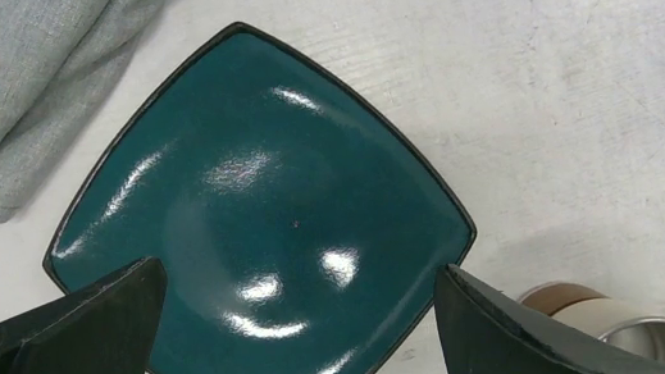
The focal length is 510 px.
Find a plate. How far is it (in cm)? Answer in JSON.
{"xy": [300, 228], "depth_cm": 26.9}
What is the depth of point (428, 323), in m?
0.293
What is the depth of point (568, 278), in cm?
29.2
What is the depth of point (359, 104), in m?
0.256
